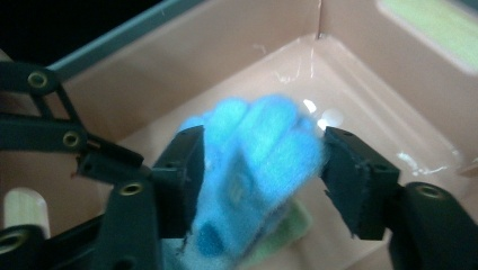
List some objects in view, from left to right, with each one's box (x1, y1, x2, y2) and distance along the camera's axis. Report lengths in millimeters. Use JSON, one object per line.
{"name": "beige plastic bin", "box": [0, 0, 478, 270], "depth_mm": 206}
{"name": "green sponge", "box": [240, 199, 312, 270], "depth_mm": 138}

